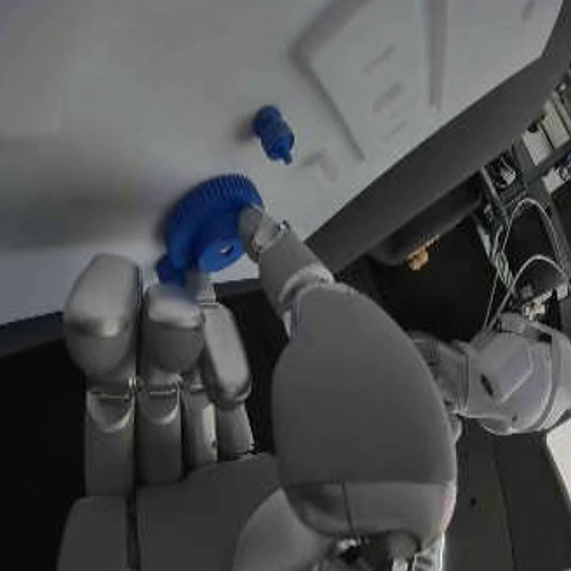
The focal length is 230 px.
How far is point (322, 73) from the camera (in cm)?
6.9
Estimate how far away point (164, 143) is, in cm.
7.5
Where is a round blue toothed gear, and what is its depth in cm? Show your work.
Pixel: (201, 230)
Endpoints: (211, 179), (216, 271)
Apparent span = √((216 - 211)² + (271 - 179)²) = 92 px
Real span ≈ 4.6 cm
Depth = focal length · real span / apparent span = 230 · 4.6 / 92 = 11.5 cm
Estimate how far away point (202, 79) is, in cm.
6.0
